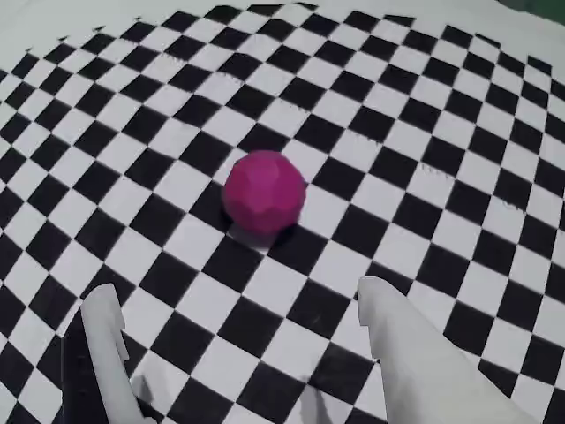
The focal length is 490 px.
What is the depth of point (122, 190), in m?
0.21
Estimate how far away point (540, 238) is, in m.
0.22
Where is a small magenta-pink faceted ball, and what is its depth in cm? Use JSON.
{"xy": [266, 187], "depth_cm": 18.2}
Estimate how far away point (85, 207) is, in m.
0.20
